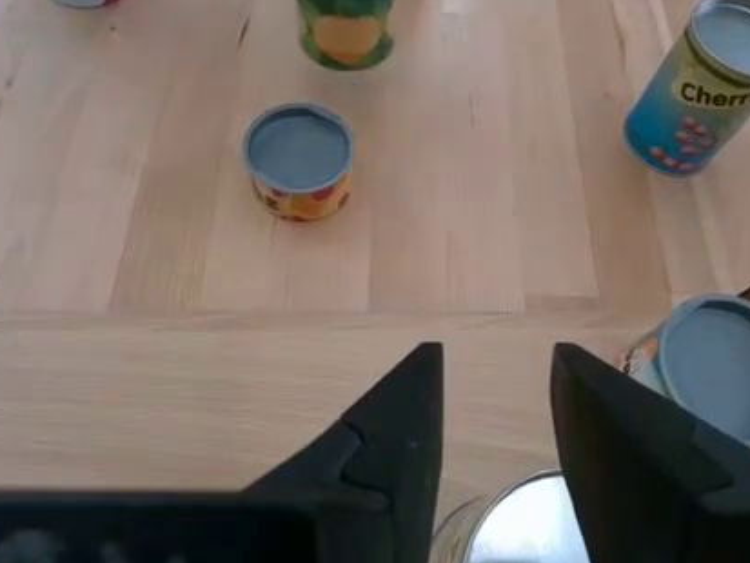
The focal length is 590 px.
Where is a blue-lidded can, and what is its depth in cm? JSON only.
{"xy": [736, 51], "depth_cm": 33.6}
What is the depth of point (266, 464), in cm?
25.0
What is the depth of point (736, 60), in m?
0.33
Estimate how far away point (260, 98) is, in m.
0.39
